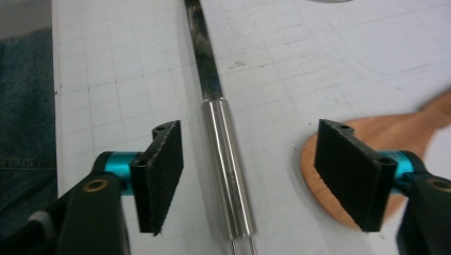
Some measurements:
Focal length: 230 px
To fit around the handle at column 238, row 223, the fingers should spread 2 cm.
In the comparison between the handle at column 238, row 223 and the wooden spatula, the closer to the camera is the handle.
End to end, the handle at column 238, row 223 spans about 10 cm.
